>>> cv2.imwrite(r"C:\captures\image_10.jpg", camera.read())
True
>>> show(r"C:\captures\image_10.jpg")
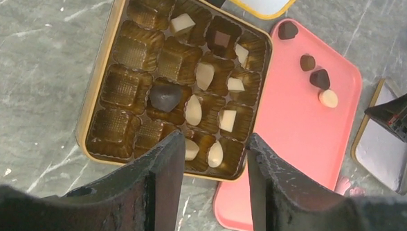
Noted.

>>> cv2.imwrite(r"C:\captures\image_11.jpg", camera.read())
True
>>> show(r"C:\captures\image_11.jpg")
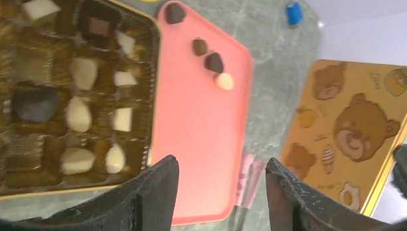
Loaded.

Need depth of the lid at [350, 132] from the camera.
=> 30.9 cm
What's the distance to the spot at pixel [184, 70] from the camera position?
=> 42.9 cm
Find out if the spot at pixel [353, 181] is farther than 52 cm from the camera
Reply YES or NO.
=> NO
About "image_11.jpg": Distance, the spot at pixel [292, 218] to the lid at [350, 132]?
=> 27.8 cm
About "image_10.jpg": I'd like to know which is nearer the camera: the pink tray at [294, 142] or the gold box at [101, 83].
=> The gold box
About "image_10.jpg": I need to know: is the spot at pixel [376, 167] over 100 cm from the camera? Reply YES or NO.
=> NO
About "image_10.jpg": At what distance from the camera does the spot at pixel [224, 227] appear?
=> 40.9 cm
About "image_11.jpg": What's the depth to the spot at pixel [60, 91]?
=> 27.5 cm
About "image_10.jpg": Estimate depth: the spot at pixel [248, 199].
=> 42.3 cm
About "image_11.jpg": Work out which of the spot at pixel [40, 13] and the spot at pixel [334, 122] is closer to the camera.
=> The spot at pixel [40, 13]
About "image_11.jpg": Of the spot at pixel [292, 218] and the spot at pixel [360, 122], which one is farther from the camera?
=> The spot at pixel [360, 122]
